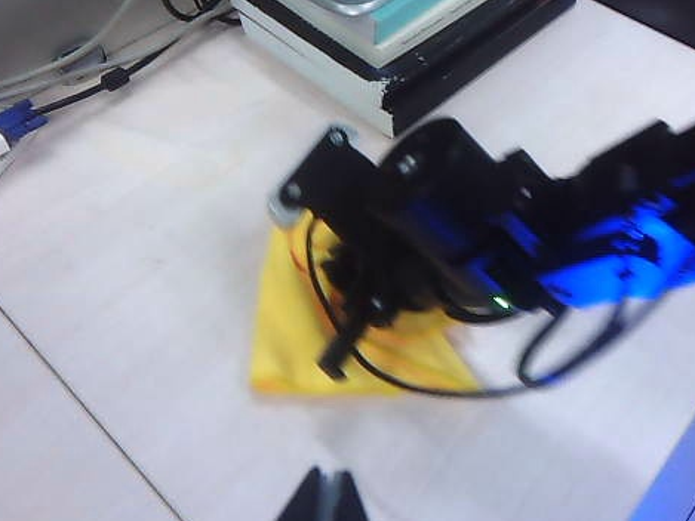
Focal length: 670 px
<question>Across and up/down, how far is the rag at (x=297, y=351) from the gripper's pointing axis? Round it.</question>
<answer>left: 6 cm / down: 23 cm</answer>
